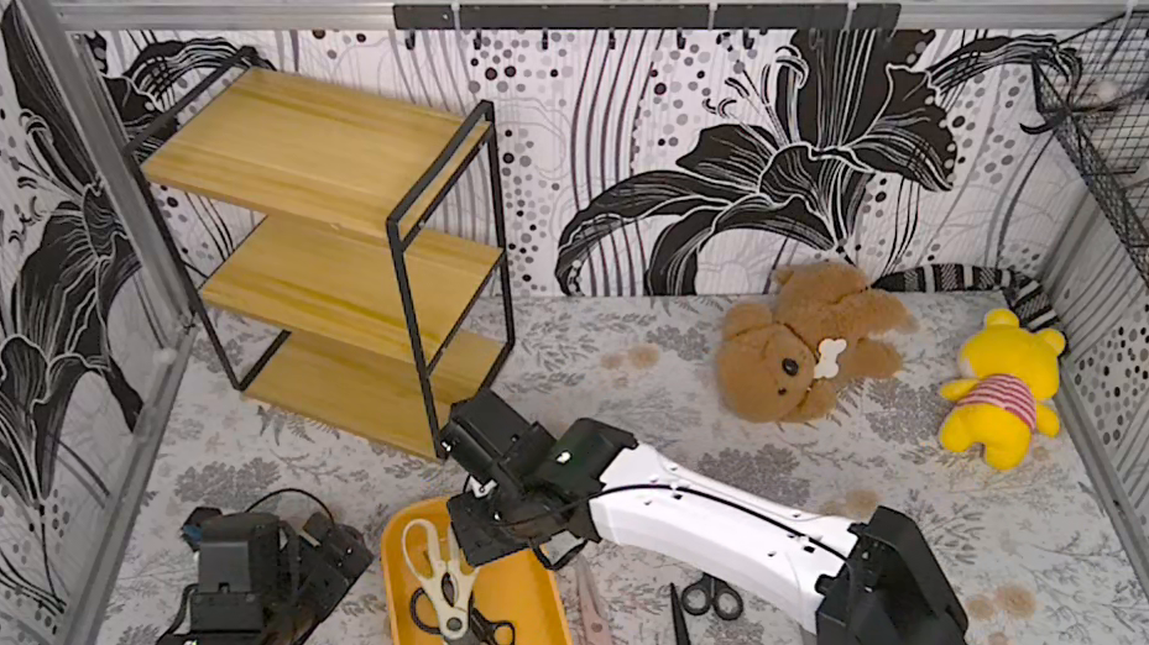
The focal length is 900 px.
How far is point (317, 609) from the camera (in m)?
0.767
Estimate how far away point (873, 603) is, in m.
0.529
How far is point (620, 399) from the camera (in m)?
1.132
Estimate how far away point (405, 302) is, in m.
0.858
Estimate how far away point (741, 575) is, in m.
0.586
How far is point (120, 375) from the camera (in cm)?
113.1
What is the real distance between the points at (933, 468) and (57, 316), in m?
1.008
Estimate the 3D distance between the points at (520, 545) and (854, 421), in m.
0.505
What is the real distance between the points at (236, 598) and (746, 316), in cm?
68.0
